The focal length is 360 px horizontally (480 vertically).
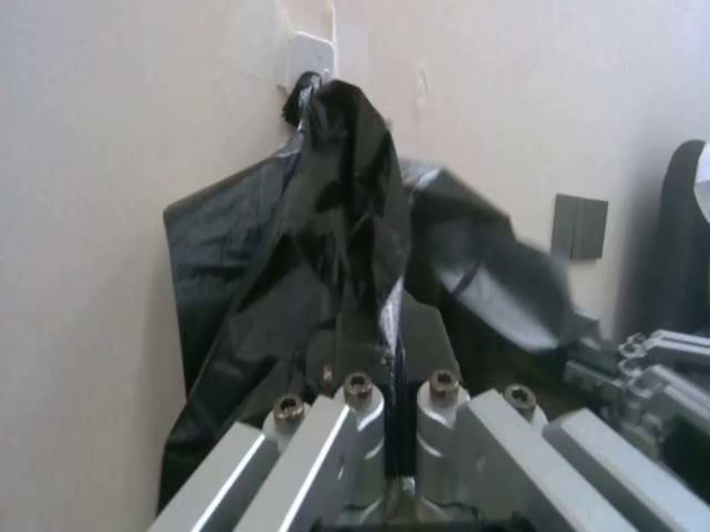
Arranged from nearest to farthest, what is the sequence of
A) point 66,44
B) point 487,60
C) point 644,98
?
1. point 66,44
2. point 487,60
3. point 644,98

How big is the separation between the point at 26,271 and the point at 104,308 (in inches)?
2.17

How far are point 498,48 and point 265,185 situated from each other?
0.396 metres

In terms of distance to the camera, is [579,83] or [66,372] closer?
[66,372]

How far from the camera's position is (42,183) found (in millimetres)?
274

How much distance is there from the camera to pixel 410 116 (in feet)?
1.444

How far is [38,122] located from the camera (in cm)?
27.0

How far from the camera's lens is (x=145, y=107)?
301 mm

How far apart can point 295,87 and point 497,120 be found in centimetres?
31.0

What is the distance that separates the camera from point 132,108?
297 mm

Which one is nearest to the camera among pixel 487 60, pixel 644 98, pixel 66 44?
pixel 66 44

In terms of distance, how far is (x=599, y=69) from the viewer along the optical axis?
2.047 ft

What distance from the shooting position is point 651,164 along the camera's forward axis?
2.454 feet

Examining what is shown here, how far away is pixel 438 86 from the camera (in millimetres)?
457

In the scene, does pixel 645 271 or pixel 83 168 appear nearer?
pixel 83 168

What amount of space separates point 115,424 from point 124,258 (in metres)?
0.110

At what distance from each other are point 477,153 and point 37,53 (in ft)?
1.548

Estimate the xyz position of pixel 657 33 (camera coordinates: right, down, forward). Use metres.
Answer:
(0.606, -0.353, 0.708)

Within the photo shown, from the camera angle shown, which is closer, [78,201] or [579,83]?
[78,201]

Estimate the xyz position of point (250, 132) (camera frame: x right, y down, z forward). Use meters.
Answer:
(-0.099, -0.099, 0.345)

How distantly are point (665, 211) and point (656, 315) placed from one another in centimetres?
15.7

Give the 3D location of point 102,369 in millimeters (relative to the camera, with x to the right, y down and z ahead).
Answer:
(-215, 64, 305)

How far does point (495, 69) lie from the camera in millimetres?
502
